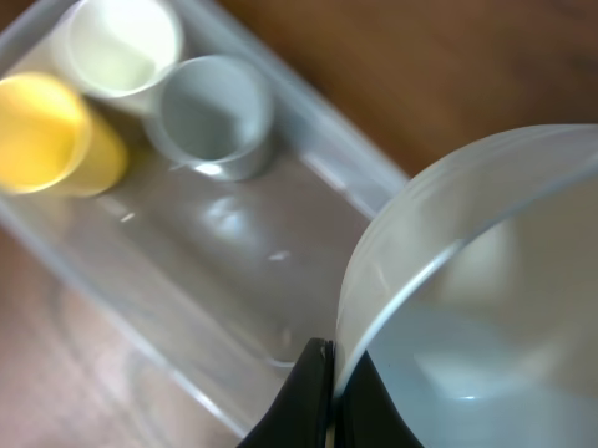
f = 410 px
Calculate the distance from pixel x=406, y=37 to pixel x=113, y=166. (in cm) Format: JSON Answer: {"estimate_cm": 27.6}
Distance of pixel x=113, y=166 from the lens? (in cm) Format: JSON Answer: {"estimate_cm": 32.6}
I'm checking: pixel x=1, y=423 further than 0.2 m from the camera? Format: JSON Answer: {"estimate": true}
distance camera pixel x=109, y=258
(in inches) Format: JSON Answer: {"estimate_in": 13.9}
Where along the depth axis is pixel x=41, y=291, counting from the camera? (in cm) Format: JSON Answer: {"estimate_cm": 35.2}
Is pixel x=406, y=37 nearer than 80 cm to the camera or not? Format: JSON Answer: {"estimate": true}
